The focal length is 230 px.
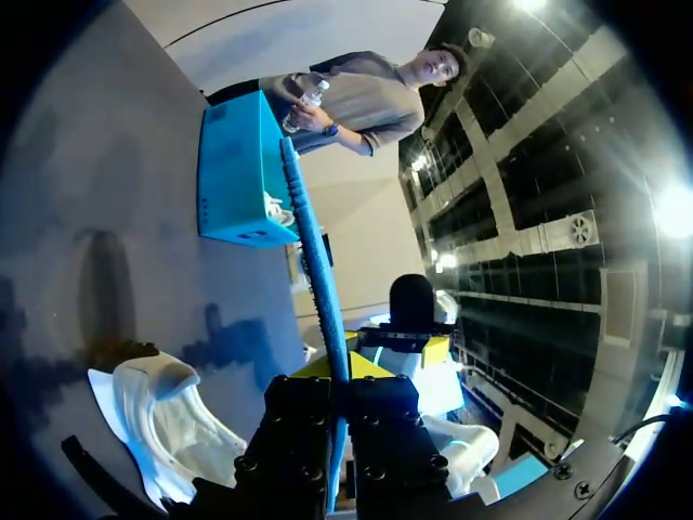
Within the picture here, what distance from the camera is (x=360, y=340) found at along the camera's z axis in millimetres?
282

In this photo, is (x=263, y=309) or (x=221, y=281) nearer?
(x=221, y=281)

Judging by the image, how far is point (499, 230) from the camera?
12.140 feet

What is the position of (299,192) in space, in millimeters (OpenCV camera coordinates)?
(-17, -28, 83)

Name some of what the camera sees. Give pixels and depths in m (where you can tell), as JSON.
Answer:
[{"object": "insole", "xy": [313, 260], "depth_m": 0.077}, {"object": "shoe", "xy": [161, 417]}]

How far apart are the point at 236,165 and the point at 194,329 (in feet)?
0.962

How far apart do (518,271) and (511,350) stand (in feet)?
5.619

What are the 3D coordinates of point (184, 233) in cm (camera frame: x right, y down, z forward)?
(-26.7, -5.3, 31.2)

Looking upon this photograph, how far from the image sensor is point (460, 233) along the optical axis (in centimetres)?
500.0

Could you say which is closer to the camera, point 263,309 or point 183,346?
point 183,346

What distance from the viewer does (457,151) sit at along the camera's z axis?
14.179 ft

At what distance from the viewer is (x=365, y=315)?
7.769 feet

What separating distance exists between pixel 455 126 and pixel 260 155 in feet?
18.081

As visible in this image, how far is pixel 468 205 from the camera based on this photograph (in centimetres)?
455.0

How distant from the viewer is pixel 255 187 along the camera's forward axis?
0.352 m

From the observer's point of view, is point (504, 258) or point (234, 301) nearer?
point (234, 301)

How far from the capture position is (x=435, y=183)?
17.995ft

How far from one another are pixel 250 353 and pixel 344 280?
1970 millimetres
